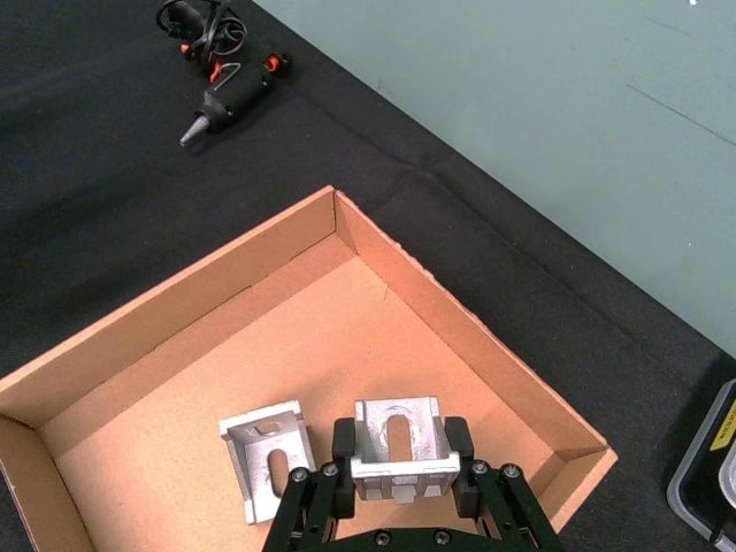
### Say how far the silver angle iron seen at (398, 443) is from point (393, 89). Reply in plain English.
Just about 674 mm.

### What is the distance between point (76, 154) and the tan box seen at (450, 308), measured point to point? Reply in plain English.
Around 286 mm, point to point.

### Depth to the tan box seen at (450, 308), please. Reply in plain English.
Depth: 236 mm.

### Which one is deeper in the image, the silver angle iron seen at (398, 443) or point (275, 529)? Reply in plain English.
That's the silver angle iron seen at (398, 443).

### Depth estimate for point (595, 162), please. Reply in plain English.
Point (595, 162) sits about 550 mm away.

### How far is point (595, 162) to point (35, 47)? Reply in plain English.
~588 mm

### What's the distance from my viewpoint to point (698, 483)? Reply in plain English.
It's about 206 mm away.

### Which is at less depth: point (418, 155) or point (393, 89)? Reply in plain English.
That's point (418, 155).

